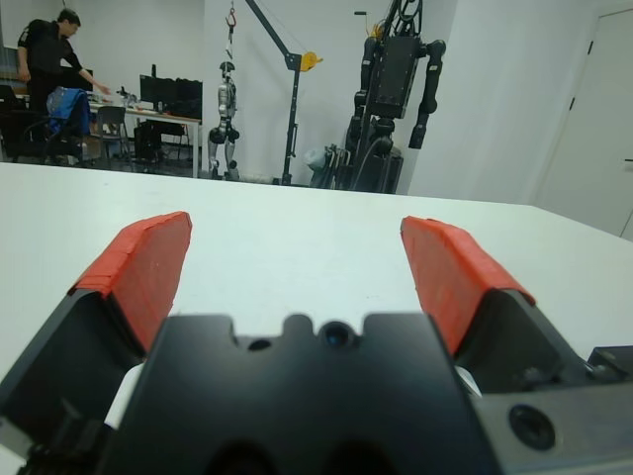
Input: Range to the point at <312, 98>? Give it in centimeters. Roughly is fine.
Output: Approx. 233cm
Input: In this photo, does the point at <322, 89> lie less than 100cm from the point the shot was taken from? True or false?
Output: False
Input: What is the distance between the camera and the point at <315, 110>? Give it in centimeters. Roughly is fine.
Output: Approx. 236cm
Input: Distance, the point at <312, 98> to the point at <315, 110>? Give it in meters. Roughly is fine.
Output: Approx. 0.09m
